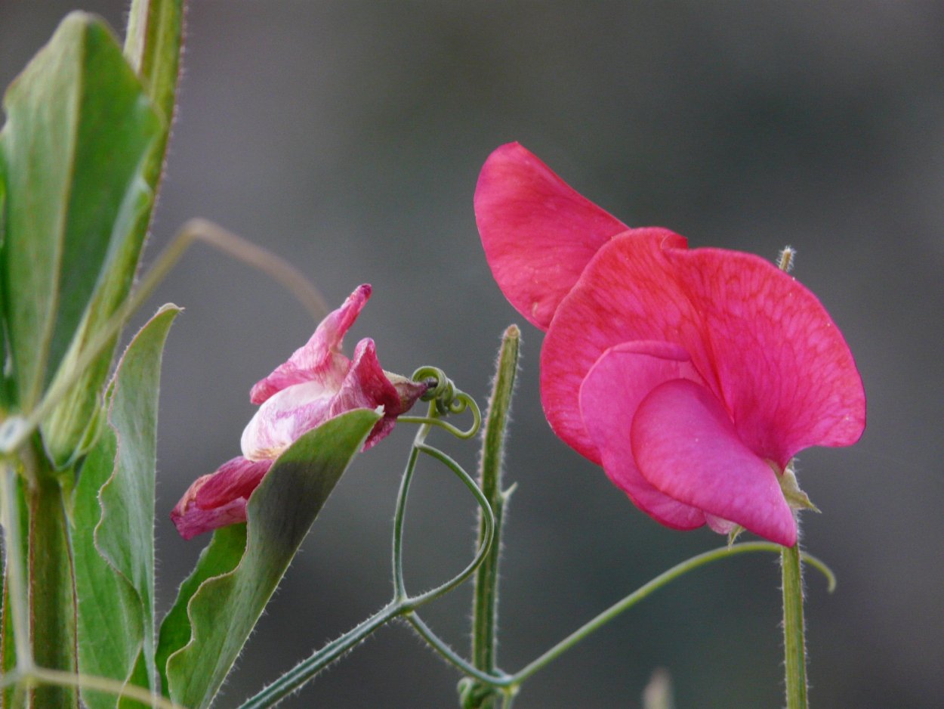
The distance from the camera to the pink sweet pea flower at (668, 354) comes out to 0.110 meters.
The scene depth at the coiled tendril coil at (445, 402) is 0.124 meters.
The photo places the upper banner petal at (774, 353) at a depth of 0.108 meters.
The distance from the camera to point (39, 259) comes out to 0.093 meters.
Point (610, 444) sits 0.111 meters from the camera.
